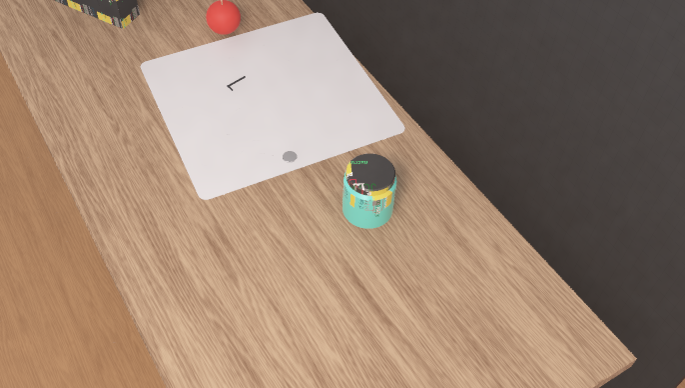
Q1. Compute the depth of the jar at pixel 368,191 in camera coordinates.
Options: 0.70 m | 1.70 m | 0.45 m | 1.09 m
A1. 1.09 m

Q2. depth of point 237,80
Options: 0.69 m | 1.35 m
A2. 1.35 m

Q3. Give me the depth of point 389,210.
Options: 1.15 m | 1.65 m
A3. 1.15 m

Q4. Does point 278,149 lie beyond 2 m of the camera?
Options: No | Yes
A4. No

Q5. Please verify whether the lens is less than 1 m from point 106,292.
Options: Yes | No
A5. No

Q6. How far does point 345,126 lie from the point of view of this shot?
Options: 2.22 m | 1.30 m
A6. 1.30 m

Q7. how far away is point 607,50 from the camera in this shot
Options: 2.08 m | 3.52 m | 1.23 m | 5.96 m
A7. 1.23 m

Q8. How far away from the viewer does point 254,252 sit?
Options: 1.13 m | 2.25 m
A8. 1.13 m

